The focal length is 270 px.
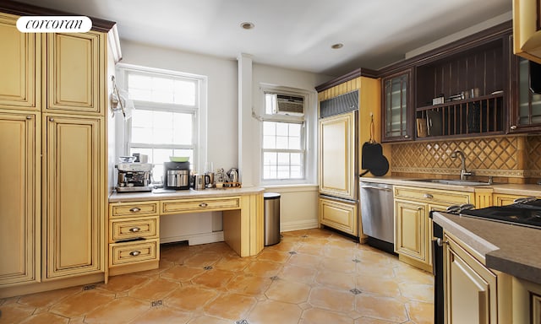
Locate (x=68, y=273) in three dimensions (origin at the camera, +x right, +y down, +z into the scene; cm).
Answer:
(-179, 100, 238)

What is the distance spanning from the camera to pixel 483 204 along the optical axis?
229 cm

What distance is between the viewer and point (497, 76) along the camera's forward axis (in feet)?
8.97

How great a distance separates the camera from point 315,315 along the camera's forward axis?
195 centimetres

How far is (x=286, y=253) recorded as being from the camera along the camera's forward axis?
3240 mm

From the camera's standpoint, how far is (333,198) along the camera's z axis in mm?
4082

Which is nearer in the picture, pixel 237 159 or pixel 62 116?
pixel 62 116

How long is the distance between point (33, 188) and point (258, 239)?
2.23 m

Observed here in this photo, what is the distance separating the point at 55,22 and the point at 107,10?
1.83 m

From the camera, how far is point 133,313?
6.53ft

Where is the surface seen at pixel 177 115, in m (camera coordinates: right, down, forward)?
(-1.29, -0.66, 3.73)

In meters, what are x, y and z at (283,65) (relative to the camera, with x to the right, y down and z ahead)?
(0.20, -1.51, 4.17)

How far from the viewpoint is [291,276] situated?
2611 mm

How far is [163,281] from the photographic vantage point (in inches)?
99.5

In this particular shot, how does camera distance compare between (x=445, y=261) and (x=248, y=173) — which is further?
(x=248, y=173)

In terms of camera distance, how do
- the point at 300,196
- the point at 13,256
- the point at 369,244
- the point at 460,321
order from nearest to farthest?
the point at 460,321 < the point at 13,256 < the point at 369,244 < the point at 300,196

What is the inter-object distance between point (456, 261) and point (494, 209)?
36 centimetres

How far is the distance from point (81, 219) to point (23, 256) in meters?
0.48

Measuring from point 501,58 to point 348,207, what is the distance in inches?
92.4

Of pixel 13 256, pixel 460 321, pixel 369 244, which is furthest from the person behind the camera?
pixel 369 244

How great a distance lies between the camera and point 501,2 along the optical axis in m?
2.43

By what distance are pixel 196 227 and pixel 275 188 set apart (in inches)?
51.2

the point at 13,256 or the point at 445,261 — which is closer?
the point at 445,261
